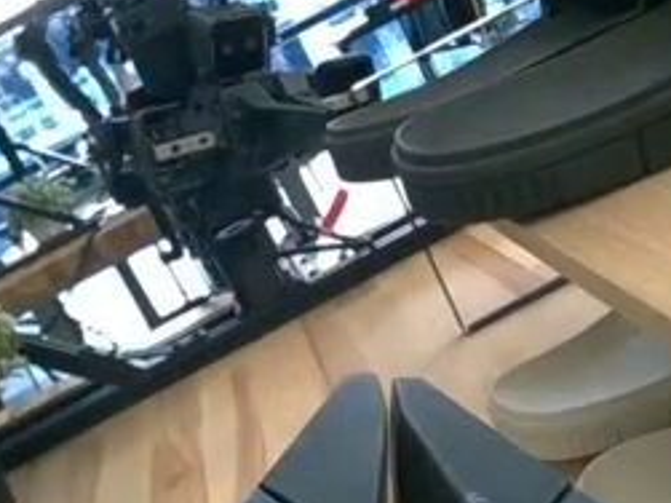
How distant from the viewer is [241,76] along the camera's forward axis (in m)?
0.611

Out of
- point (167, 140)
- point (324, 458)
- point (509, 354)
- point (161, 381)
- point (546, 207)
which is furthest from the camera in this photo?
point (161, 381)

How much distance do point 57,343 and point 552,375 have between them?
467 mm

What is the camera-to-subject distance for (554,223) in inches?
10.83

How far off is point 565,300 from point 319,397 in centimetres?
17.3

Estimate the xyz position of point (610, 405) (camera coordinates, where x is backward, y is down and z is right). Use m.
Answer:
(-0.395, 0.070, 0.125)

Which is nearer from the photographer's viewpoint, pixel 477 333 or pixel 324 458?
pixel 324 458

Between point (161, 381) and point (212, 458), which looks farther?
point (161, 381)

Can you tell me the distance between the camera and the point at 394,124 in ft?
1.209

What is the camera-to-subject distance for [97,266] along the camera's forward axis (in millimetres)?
1712

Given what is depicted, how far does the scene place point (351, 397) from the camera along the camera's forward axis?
3.81 inches

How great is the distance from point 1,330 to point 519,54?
0.444 m

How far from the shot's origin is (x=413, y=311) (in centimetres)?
64.4

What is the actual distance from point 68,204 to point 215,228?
1.199 m

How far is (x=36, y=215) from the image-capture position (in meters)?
1.915

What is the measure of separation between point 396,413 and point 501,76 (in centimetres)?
28.9

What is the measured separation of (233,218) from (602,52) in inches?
17.97

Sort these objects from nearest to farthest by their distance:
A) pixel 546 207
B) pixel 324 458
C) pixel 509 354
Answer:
pixel 324 458 → pixel 546 207 → pixel 509 354

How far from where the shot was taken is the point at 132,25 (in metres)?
0.627

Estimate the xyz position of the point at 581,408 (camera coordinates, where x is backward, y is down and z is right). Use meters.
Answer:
(-0.401, 0.072, 0.114)

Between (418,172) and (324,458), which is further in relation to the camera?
(418,172)

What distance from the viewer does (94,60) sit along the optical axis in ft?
2.150

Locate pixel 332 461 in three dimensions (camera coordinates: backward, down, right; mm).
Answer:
(-78, 19, 0)
